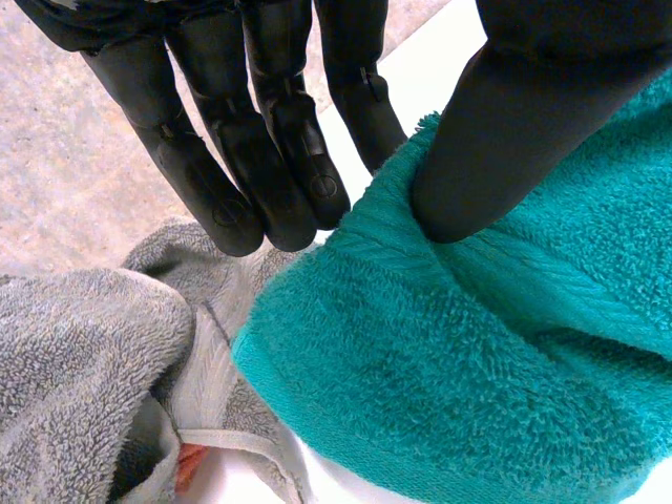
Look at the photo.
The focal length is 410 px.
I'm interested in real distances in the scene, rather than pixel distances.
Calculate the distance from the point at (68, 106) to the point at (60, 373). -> 38.8 centimeters
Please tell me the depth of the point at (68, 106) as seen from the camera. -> 46.6 centimeters
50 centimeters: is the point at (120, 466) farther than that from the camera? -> No
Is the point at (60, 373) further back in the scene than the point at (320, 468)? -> No
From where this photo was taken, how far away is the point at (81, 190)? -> 50.7 centimeters
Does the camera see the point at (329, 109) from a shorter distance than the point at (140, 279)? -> No
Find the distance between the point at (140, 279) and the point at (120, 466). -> 10.5 centimeters
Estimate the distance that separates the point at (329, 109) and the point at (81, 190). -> 33.2 centimeters
